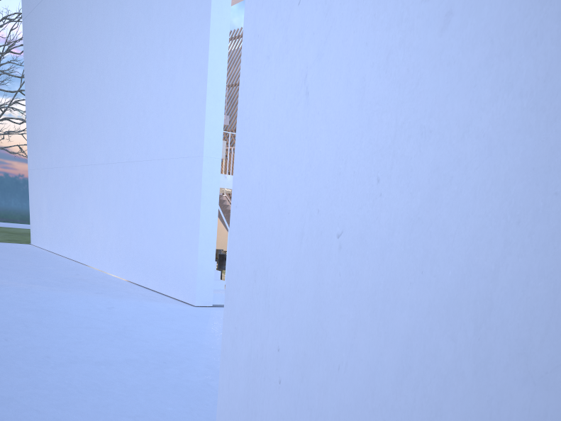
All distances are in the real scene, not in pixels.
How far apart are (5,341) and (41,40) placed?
28.0 feet

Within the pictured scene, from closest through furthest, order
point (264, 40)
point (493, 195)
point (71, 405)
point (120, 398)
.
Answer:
1. point (493, 195)
2. point (264, 40)
3. point (71, 405)
4. point (120, 398)

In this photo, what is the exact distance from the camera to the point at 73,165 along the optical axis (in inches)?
379

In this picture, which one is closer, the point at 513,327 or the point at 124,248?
the point at 513,327

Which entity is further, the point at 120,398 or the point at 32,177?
the point at 32,177

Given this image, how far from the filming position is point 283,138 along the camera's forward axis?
1.19 metres

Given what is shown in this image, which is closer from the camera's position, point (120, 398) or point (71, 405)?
point (71, 405)

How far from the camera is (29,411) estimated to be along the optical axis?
2367 millimetres

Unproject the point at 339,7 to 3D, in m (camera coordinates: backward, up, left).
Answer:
(-1.09, 0.29, -0.09)

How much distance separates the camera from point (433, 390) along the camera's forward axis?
803 millimetres

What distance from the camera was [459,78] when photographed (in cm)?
86

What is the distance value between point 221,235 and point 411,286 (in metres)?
10.8

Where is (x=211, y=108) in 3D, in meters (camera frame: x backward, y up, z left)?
(-5.99, 0.85, 0.63)

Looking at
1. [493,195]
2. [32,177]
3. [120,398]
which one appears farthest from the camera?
[32,177]

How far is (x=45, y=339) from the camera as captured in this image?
3.80 m

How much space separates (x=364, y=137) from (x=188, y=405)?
2.02 m

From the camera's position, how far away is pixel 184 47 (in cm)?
640

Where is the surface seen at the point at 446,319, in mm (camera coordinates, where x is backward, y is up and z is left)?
(-806, -142, -228)

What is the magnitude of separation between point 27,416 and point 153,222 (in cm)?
467

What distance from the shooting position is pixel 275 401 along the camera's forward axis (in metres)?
1.13

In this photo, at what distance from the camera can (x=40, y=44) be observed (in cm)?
1125

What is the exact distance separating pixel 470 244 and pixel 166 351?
3.25m

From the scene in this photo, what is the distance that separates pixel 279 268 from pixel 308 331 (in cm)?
15
